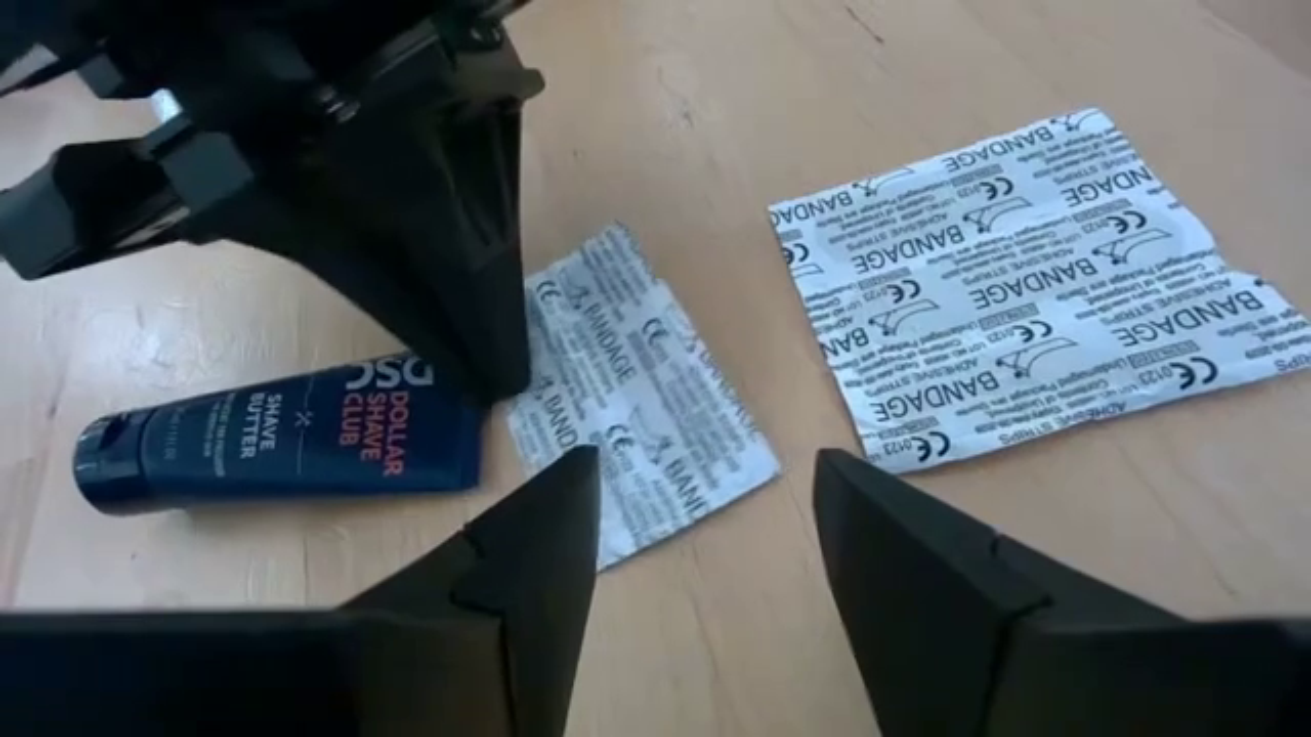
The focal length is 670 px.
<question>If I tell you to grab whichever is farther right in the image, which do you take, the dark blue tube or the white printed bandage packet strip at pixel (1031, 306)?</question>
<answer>the white printed bandage packet strip</answer>
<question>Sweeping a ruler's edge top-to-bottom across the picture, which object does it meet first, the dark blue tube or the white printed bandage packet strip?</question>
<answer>the white printed bandage packet strip</answer>
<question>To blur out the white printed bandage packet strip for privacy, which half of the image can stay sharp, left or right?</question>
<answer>left</answer>
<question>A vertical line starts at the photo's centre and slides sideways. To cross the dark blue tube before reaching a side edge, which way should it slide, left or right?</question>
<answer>left</answer>
